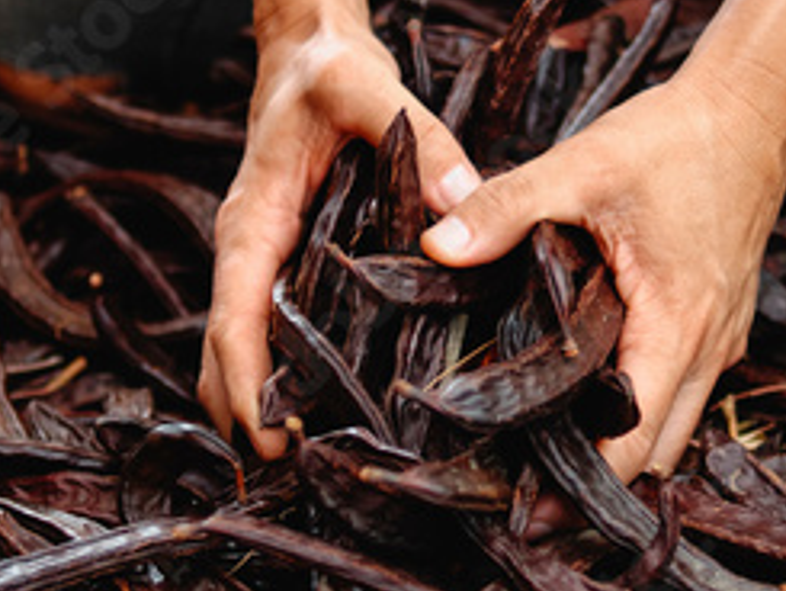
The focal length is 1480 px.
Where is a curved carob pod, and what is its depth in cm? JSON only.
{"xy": [530, 370], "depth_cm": 65.0}
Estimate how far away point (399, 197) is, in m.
0.714
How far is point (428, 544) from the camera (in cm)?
65.6
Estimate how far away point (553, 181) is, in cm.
69.0
